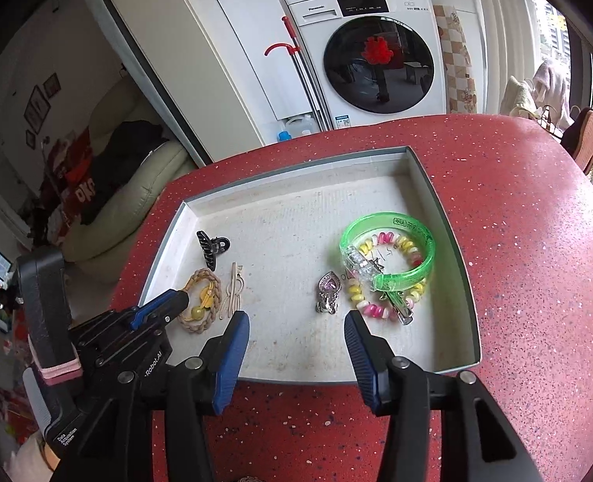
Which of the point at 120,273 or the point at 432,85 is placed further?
the point at 120,273

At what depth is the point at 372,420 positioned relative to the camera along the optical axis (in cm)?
12.0

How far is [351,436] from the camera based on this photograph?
11.7cm

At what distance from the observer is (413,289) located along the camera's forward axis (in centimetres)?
15.5

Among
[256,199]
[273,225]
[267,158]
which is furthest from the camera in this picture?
[267,158]

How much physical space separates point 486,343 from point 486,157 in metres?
0.233

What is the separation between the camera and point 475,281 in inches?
5.93

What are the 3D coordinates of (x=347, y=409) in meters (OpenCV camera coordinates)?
(0.035, 0.113, 0.131)

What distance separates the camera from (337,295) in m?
0.179

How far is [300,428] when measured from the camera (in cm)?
13.1

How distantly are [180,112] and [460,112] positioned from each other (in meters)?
1.331

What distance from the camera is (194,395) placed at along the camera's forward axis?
59 millimetres

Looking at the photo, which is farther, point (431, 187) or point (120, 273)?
point (120, 273)

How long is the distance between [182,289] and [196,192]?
21.2 cm

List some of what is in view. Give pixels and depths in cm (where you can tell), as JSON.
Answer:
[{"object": "green bangle", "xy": [388, 256]}, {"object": "red speckled table", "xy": [517, 244]}, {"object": "clear clip", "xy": [398, 303]}, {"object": "silver charm", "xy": [328, 293], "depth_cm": 18.0}, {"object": "chair", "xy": [585, 139]}]

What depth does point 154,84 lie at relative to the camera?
0.691m

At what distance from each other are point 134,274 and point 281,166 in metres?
0.284

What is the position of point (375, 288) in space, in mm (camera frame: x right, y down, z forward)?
(55, 32, 158)
